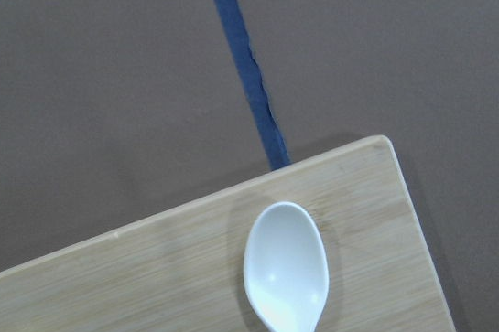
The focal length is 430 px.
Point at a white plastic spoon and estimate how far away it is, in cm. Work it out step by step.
Location: (286, 266)
Opposite edges: (254, 309), (322, 309)
Span in pixels = 322 - 254 = 68 px
Actual span ≈ 2.8 cm
Depth = focal length · actual span / span in pixels = 430 · 2.8 / 68 = 17.7 cm
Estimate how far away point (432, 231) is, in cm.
19.7
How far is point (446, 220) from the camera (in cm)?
19.7
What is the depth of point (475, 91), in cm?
19.5
